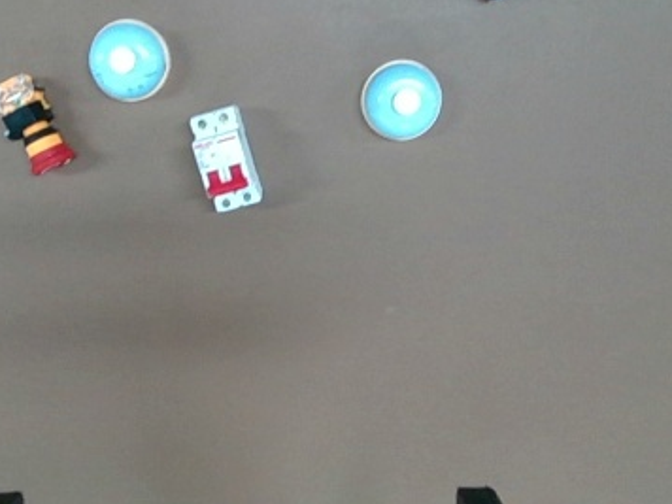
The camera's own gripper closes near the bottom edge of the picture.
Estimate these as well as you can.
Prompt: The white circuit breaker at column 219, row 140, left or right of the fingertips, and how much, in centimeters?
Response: left 3.7 centimetres

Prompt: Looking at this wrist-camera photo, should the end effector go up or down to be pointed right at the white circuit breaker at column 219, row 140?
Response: up

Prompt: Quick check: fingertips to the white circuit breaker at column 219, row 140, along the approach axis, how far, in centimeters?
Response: 39.7 centimetres

